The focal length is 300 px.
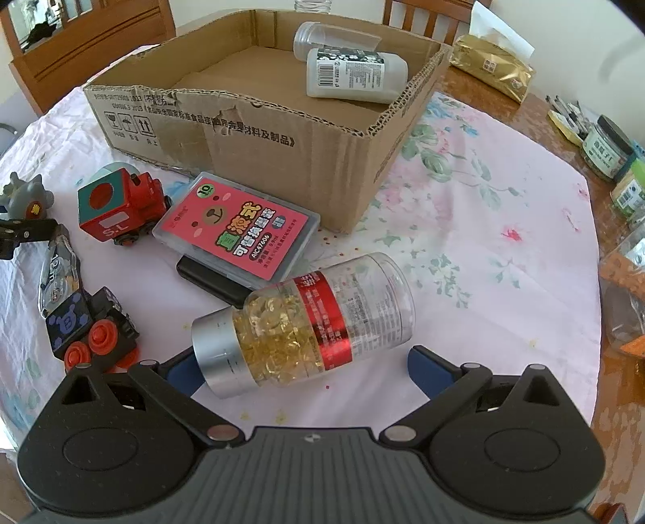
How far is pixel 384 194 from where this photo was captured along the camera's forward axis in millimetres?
203

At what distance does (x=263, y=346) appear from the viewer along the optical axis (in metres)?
0.113

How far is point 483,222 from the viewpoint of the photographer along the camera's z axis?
7.73 inches

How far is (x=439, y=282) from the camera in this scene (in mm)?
172

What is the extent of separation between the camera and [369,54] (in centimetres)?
20.8

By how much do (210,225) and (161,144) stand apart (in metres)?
0.089

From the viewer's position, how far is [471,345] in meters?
0.154

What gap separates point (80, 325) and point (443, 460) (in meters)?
0.168

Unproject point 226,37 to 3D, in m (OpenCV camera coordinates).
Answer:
(-0.104, -0.290, 0.267)

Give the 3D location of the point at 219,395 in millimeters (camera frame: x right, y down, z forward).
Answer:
(-39, 51, 117)

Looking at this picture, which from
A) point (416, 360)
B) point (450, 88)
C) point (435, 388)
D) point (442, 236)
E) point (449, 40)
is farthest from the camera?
point (449, 40)

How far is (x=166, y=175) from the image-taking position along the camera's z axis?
0.207 metres

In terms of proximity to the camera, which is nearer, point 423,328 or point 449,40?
point 423,328

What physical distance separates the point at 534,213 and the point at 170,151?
30.0cm

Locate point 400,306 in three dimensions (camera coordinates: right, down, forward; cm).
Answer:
(3.6, 1.3, 12.1)

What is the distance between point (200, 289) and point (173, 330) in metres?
0.029

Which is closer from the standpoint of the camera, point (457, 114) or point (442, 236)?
point (442, 236)

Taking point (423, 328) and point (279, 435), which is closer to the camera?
point (279, 435)

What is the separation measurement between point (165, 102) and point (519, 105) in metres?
0.463

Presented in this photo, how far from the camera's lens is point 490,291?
170mm

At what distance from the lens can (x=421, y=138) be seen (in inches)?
9.37

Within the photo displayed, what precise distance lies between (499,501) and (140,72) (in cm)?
35.1

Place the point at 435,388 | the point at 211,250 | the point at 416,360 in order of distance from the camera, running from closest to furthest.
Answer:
the point at 435,388 < the point at 416,360 < the point at 211,250
